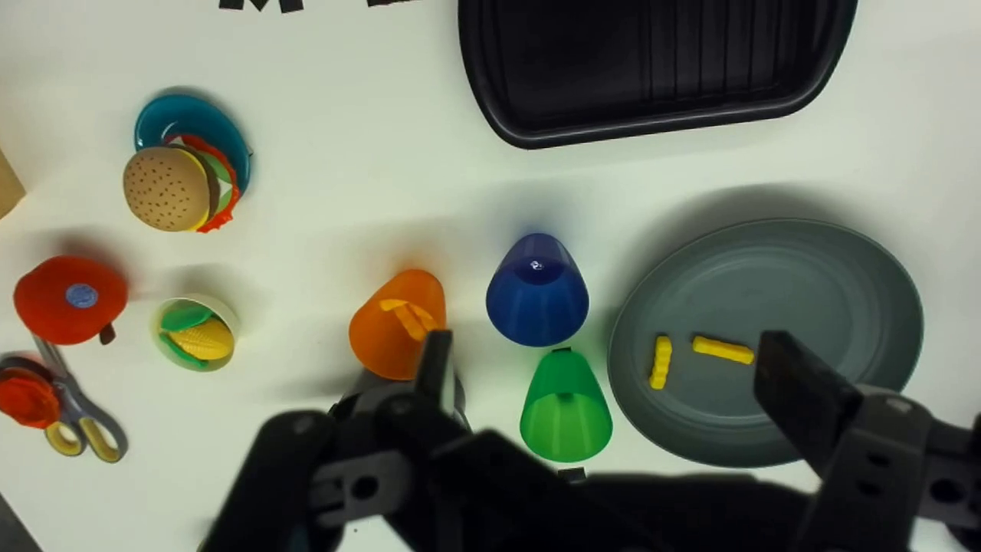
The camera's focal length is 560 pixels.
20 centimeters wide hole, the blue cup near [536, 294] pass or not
Yes
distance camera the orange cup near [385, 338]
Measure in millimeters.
489 millimeters, roughly.
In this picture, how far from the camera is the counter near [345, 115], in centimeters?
Approximately 45.4 centimeters.
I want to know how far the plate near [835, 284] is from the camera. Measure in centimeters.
Roughly 47.8 centimeters.
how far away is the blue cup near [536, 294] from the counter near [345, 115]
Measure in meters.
~0.218 meters
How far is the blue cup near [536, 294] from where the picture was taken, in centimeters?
That's 49.1 centimeters.
